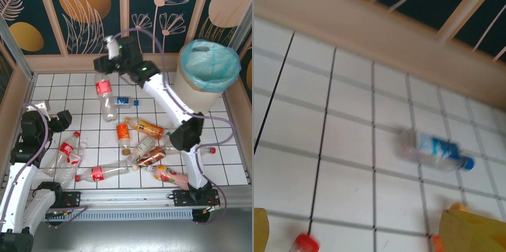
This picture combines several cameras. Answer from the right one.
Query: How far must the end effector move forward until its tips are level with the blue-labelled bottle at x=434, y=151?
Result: ~28.4 cm
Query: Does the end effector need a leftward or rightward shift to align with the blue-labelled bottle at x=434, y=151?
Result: Right
